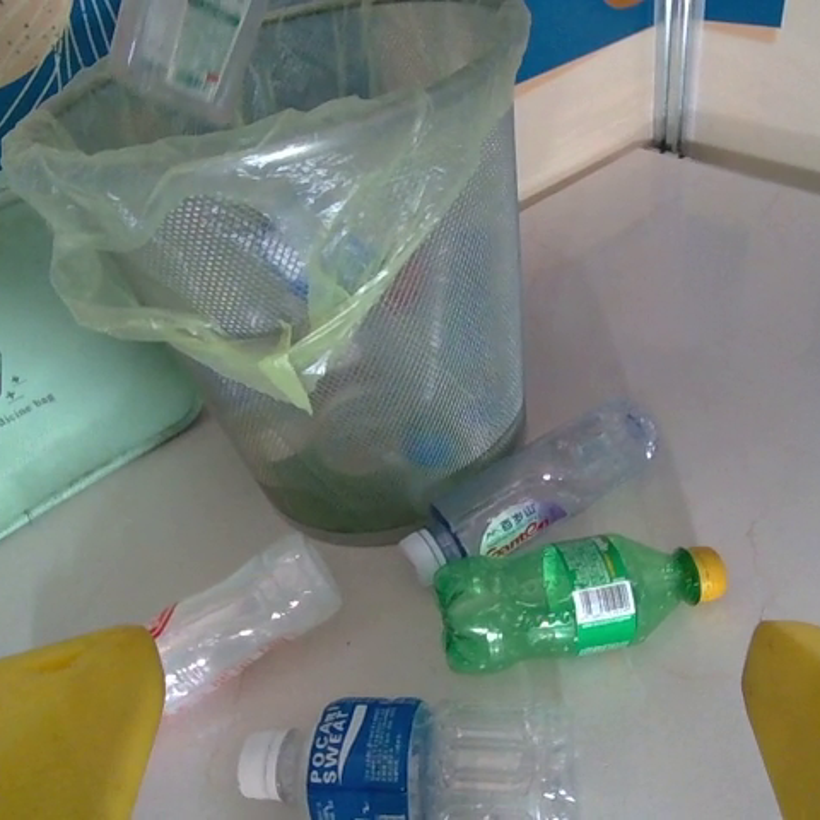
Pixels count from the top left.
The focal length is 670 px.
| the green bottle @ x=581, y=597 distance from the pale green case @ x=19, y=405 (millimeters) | 412 |
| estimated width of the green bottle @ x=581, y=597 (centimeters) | 5.8 |
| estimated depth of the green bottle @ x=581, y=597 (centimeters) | 34.4 |
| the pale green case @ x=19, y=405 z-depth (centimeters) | 48.1 |
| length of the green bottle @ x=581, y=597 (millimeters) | 158 |
